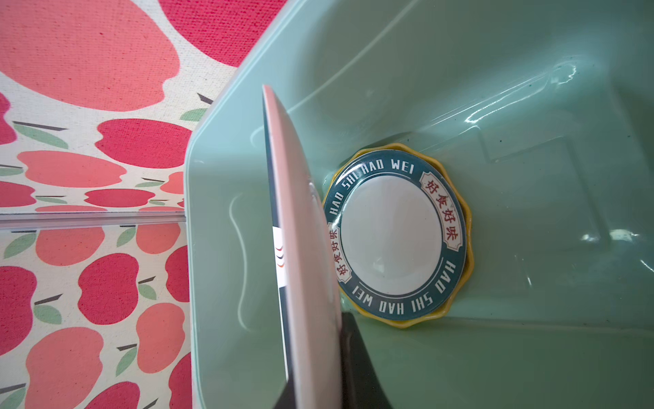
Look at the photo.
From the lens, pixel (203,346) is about 21 cm away.
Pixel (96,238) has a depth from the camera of 68 cm.
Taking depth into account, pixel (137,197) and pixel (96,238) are 22 cm apart.
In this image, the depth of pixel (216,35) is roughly 22 cm.
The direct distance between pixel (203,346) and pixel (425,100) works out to 30 cm.
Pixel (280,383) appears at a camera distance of 21 cm.
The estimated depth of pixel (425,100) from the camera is 22 cm.
